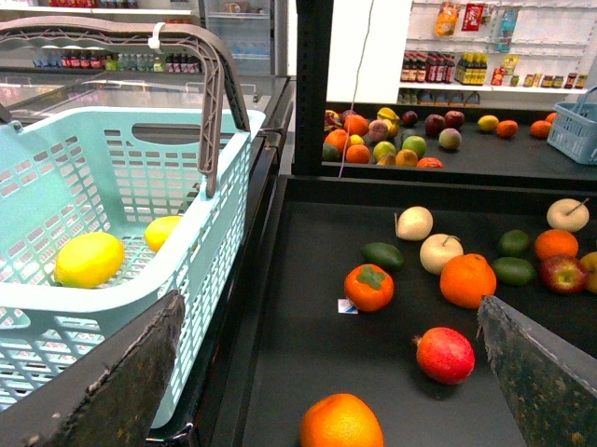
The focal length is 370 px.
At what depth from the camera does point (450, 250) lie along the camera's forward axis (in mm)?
741

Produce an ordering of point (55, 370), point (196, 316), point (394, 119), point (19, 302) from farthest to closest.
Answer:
point (394, 119) > point (196, 316) > point (55, 370) > point (19, 302)

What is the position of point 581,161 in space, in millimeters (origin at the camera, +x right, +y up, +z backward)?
(1037, 240, -1345)

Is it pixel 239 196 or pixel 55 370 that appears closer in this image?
pixel 55 370

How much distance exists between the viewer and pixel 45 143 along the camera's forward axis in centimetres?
45.1

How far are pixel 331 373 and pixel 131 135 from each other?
0.455 meters

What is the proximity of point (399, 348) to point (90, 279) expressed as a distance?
46.9cm

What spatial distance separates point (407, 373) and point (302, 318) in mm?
195

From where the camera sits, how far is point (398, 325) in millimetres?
653

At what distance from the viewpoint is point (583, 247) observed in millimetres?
881

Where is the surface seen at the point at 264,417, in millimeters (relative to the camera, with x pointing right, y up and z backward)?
(-45, -259, -502)

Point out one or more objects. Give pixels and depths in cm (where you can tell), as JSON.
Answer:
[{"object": "pale green basket", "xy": [93, 300], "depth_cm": 19.1}, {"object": "lemon", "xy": [89, 259], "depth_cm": 44.7}, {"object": "shelf", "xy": [308, 242]}]

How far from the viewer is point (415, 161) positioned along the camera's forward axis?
1.184 meters

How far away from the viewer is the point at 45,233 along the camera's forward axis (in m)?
0.447

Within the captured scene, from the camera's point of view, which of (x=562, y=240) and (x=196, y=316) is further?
(x=562, y=240)

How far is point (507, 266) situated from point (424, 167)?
0.478 m

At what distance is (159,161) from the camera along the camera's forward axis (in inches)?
20.92

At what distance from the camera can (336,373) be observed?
564mm
